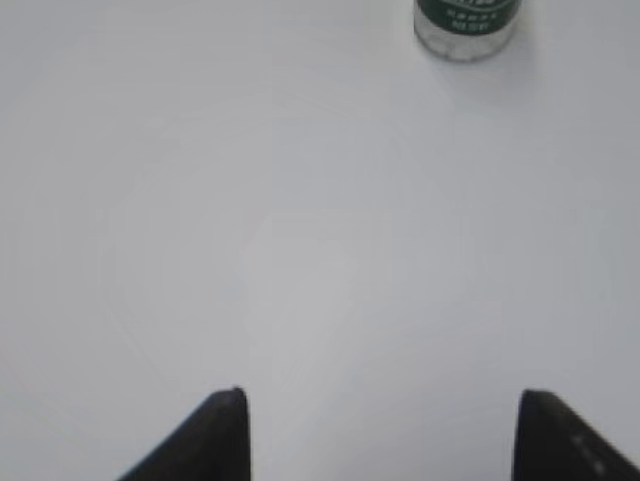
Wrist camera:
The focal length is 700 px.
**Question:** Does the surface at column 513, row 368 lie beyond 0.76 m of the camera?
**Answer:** no

